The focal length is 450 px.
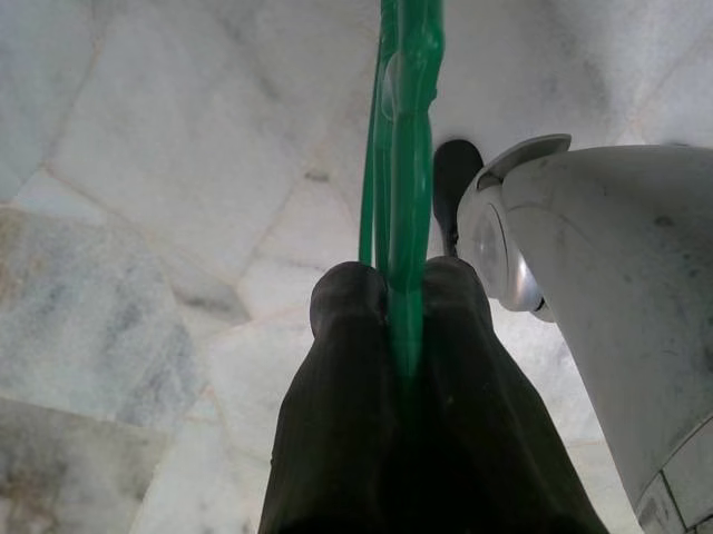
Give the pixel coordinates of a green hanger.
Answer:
(403, 132)

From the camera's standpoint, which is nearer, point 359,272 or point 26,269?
point 359,272

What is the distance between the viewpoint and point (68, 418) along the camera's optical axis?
2.406 ft

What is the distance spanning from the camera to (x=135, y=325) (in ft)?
2.23

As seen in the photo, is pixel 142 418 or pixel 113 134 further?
pixel 142 418

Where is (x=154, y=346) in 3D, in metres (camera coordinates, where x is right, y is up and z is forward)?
(-0.317, -0.115, 0.686)

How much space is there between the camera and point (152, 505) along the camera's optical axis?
758mm

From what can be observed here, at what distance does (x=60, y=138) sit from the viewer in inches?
24.23

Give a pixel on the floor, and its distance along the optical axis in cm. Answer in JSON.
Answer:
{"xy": [133, 224], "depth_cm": 64.0}

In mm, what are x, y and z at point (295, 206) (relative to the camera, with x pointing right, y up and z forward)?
(-86, 90, 610)

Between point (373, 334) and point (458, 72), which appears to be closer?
point (373, 334)

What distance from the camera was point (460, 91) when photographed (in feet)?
1.81

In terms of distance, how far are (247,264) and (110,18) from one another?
364 millimetres

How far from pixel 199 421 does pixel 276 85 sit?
521 millimetres

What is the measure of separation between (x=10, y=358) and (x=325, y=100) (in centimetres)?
65.4

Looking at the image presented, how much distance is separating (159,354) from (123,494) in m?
0.28

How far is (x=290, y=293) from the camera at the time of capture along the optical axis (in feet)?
2.11

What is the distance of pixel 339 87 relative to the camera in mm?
563

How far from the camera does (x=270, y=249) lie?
0.63 meters
